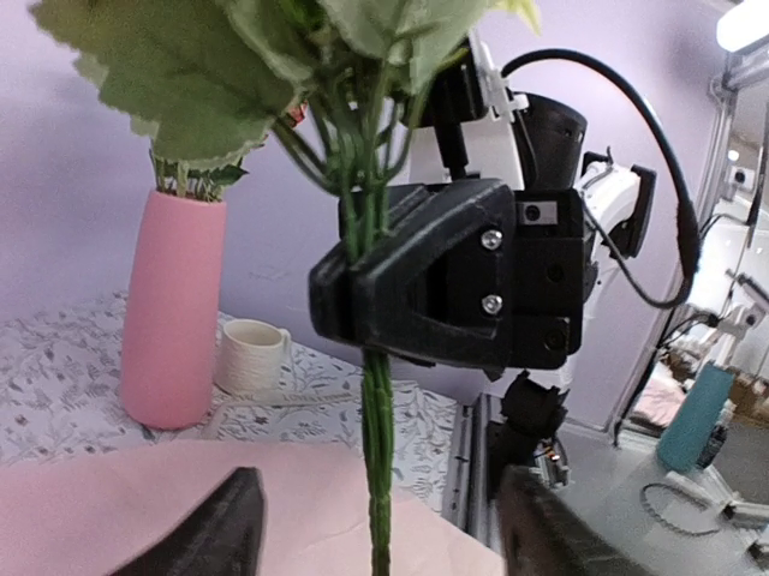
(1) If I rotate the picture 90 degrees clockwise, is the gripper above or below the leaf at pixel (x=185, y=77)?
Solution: Below
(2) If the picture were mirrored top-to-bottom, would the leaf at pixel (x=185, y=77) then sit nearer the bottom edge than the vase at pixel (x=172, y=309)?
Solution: Yes
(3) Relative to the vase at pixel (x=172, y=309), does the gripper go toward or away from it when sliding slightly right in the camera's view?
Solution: Away from
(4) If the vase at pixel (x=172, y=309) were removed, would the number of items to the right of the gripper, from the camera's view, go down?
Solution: No
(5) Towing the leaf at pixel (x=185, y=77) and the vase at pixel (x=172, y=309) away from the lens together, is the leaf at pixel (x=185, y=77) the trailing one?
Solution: Yes
